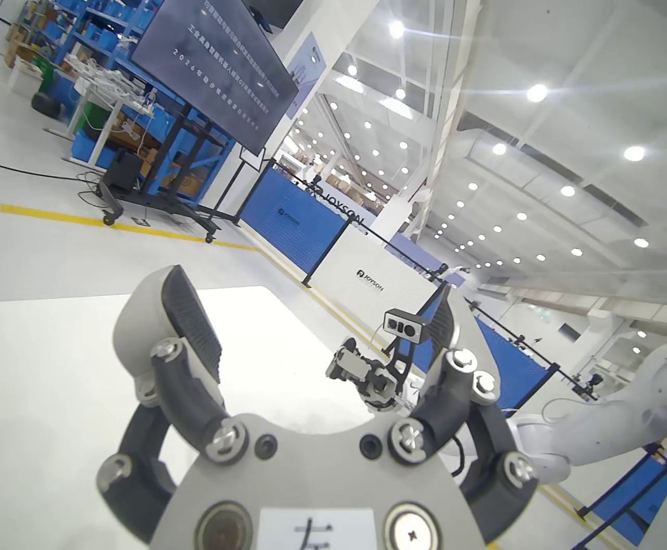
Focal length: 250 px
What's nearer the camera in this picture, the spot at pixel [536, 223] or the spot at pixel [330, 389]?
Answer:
spot at pixel [330, 389]
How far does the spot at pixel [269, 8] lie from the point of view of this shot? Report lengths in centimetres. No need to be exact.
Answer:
270
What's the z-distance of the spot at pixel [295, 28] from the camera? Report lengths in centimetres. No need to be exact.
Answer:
256
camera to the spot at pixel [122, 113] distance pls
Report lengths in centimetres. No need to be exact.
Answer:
238
